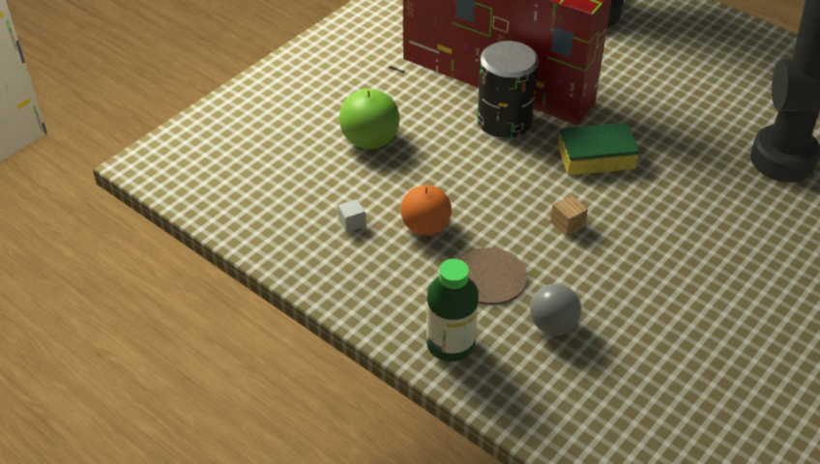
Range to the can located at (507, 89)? 4.5 ft or so.
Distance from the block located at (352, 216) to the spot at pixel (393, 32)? roughly 1.4 ft
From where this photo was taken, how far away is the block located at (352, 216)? Depth: 4.3 ft.
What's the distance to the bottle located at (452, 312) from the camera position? Its depth is about 3.7 ft.
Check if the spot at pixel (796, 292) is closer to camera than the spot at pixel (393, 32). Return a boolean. True
